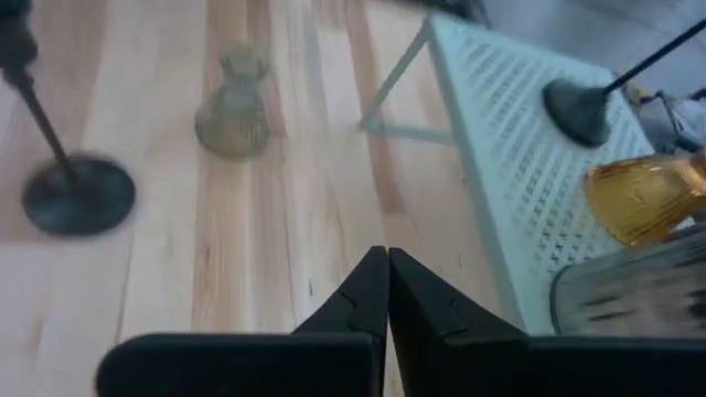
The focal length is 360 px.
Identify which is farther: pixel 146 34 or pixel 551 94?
pixel 146 34

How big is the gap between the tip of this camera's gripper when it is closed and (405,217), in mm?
275

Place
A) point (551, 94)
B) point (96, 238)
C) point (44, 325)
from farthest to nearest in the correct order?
point (551, 94), point (96, 238), point (44, 325)

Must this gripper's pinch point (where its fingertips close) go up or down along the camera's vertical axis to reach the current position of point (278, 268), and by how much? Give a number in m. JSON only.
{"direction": "down", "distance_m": 0.039}

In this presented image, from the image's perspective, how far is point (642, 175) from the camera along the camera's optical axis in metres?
0.24

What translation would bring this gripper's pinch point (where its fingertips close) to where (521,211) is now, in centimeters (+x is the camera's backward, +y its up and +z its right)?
(-11.6, 1.2, 9.5)

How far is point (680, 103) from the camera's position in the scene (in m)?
2.85

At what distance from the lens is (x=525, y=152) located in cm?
25.6

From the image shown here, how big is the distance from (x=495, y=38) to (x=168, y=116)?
30.3 cm

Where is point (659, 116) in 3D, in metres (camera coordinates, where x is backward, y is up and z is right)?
(-2.731, 0.648, 2.342)

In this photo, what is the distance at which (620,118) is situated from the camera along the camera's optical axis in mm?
340

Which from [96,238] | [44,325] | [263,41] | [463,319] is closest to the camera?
[463,319]

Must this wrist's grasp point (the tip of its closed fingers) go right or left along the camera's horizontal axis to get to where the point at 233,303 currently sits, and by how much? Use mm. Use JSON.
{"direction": "left", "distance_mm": 105}

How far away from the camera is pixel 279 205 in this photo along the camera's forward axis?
33.1cm

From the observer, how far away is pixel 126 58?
337mm

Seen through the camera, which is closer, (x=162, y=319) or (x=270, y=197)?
(x=162, y=319)

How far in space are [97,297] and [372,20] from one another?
0.47m

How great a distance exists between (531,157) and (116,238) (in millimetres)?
312

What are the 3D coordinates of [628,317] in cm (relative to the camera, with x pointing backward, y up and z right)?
(-16.2, -5.3, 12.5)

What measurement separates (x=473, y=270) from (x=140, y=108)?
1.191 ft

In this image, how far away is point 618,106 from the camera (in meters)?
0.35

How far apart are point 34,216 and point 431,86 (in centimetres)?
45.1

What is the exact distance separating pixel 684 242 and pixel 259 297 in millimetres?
264

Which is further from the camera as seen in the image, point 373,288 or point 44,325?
point 44,325

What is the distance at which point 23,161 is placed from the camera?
0.27m

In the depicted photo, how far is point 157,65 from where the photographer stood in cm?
34.7

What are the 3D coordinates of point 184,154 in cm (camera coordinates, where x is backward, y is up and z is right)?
(-31.7, 4.0, -15.1)
